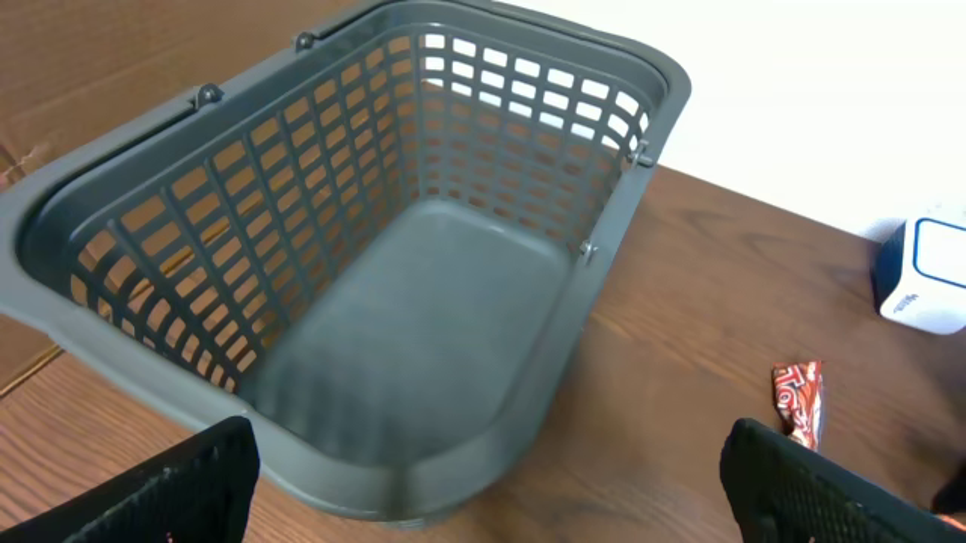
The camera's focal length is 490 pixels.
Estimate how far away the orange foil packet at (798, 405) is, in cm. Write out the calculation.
Actual size ~ 4.3 cm
Edge pixels: (776, 405), (821, 405)
Size in pixels = 821 - 776 = 45 px
Depth = focal length * actual size / size in pixels = 490 * 4.3 / 45 = 46.8 cm
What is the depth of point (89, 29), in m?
0.42
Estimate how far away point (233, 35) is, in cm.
53.6
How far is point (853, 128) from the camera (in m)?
0.61
